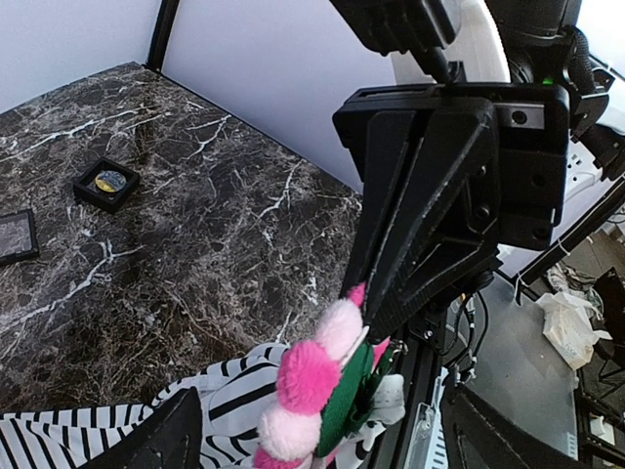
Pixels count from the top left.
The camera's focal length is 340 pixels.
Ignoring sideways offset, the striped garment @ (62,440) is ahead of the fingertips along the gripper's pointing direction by 40 millimeters.
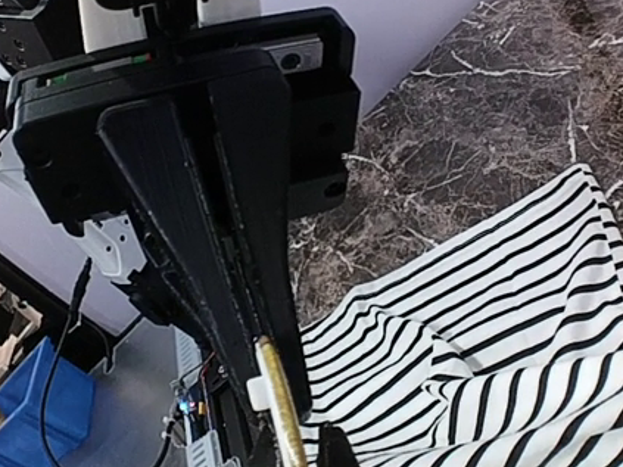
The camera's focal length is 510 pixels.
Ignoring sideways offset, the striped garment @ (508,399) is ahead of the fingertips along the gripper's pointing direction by 113 millimeters.
